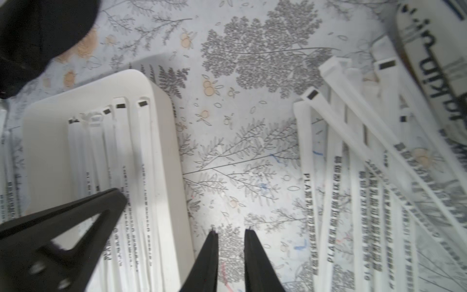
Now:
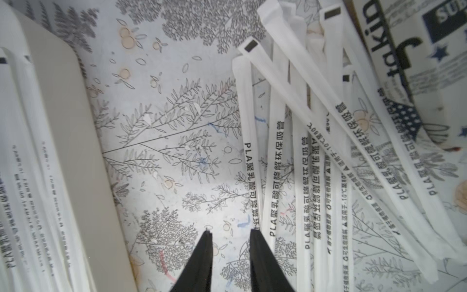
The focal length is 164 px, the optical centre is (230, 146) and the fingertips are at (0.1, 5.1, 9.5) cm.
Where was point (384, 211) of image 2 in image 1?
[454, 251]
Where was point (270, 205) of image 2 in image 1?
[328, 232]
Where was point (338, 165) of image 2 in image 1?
[399, 200]
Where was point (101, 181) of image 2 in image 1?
[180, 197]
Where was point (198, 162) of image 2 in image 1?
[259, 186]
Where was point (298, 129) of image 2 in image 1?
[355, 163]
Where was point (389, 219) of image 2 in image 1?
[460, 260]
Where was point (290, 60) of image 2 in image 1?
[348, 105]
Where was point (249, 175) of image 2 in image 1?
[307, 202]
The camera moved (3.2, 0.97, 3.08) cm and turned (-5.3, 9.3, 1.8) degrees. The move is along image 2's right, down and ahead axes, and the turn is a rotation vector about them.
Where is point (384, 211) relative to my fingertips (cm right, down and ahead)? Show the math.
Match in image 1: (454, 251)
Lens distortion: small
Without the rotation = (454, 251) rotated by (5.3, -9.3, -1.8) degrees = (386, 210)
Parallax in x = 386 - 384 = 2 px, too small to triangulate
Estimated depth ≈ 12.9 cm
Right of the camera ≈ 12.1 cm
Down from the camera ≈ 4.8 cm
From the fingertips = (right, down, depth) - fingertips = (12.1, 4.8, 12.9) - (0.1, 5.1, 9.5) = (12.0, -0.3, 3.4) cm
Between the fingers? no
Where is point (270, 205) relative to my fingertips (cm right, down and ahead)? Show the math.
Match in image 1: (328, 232)
Lens distortion: small
Without the rotation = (328, 232) rotated by (5.3, -9.3, -1.8) degrees = (294, 206)
Parallax in x = 294 - 270 = 24 px
Pixels from centre = 294 - 230 = 64 px
Depth = (focal length · move right - pixels from centre · move ahead) / parallax = (164 · 3.2 - 64 · 3.08) / 24 = (524.8 - 197.12) / 24 = 327.68 / 24 = 13.7 cm
Right of the camera ≈ 3.3 cm
Down from the camera ≈ 4.6 cm
From the fingertips = (right, down, depth) - fingertips = (3.3, 4.6, 13.7) - (0.1, 5.1, 9.5) = (3.2, -0.5, 4.2) cm
Between the fingers? no
